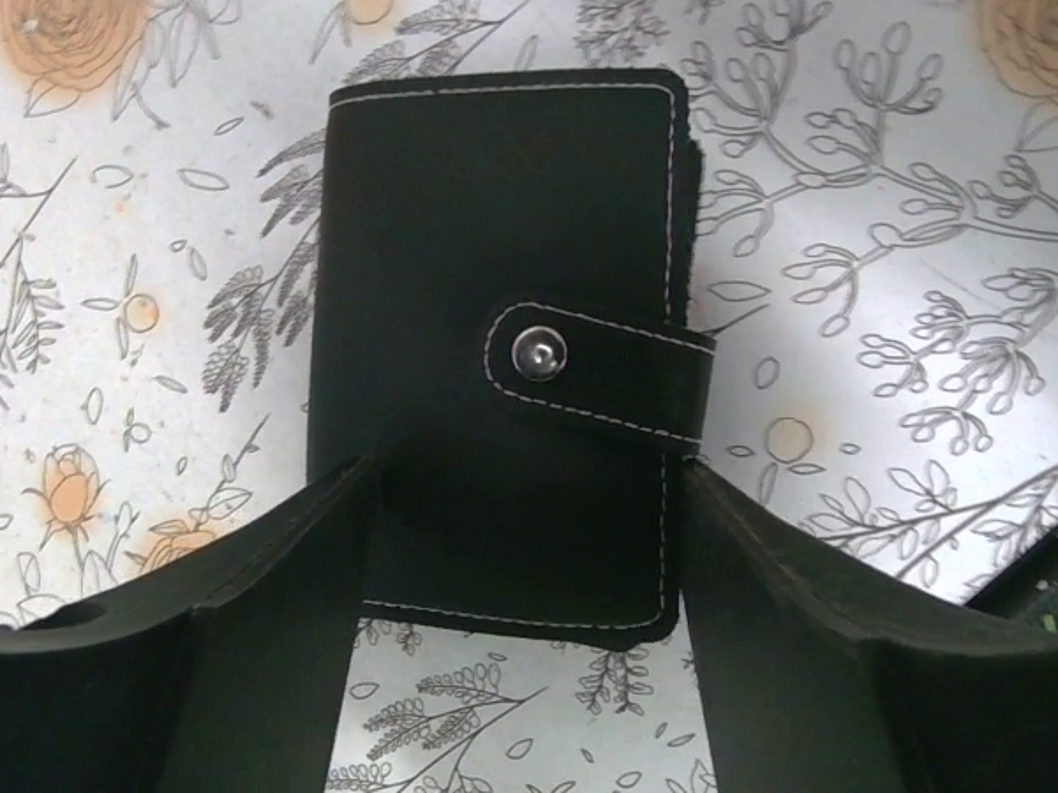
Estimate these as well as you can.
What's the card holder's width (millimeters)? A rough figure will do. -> 78 mm
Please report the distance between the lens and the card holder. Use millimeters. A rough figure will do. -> 136 mm
